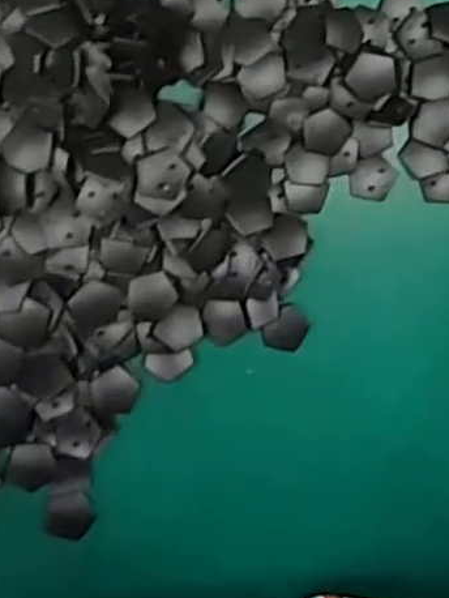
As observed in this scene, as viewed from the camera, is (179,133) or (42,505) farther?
(42,505)

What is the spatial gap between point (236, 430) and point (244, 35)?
15.5 cm

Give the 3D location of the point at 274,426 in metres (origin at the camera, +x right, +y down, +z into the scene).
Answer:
(0.020, 0.050, 0.339)

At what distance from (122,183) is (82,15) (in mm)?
63

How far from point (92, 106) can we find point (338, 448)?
0.169 metres

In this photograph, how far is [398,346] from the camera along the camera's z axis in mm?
341

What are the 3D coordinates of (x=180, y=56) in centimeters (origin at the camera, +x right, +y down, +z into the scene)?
(-1.7, -9.2, 30.3)

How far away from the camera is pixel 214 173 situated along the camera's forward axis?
1.018 feet

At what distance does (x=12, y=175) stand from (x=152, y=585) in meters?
0.169

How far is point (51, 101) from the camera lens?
0.290 meters

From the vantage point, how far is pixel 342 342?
1.104 feet

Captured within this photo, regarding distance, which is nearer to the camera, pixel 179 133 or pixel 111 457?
pixel 179 133

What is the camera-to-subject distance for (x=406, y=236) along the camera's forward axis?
0.330m

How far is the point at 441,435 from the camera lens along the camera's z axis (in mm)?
349

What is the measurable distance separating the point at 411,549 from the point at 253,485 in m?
0.072

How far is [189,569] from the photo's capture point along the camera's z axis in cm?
34.1

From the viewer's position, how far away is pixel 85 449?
329 mm

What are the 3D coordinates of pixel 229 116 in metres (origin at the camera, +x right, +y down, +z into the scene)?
(0.002, -0.070, 0.311)

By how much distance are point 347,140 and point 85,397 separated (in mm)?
143

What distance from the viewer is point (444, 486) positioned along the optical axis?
1.149 ft

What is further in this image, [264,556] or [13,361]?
[264,556]
